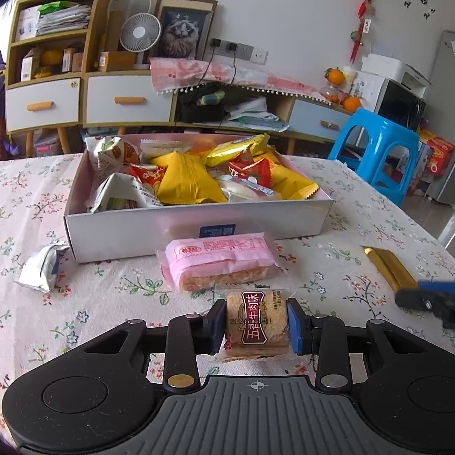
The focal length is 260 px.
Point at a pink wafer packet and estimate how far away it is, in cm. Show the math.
Position in the image: (219, 261)
Edges: (216, 236), (222, 284)
Size in the image = sqrt((222 - 216)^2 + (284 - 236)^2) = 48 px
Actual size ≈ 3.6 cm
Depth = focal length * actual size / size in the image = 260 * 3.6 / 48 = 19.5 cm
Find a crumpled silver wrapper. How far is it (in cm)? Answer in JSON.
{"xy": [43, 270], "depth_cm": 14.6}
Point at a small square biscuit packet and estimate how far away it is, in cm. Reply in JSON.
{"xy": [256, 315], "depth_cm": 13.0}
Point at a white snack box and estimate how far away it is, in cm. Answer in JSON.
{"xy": [195, 224], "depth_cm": 20.3}
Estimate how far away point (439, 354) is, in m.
0.062
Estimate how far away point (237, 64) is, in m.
1.110
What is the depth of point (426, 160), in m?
1.458
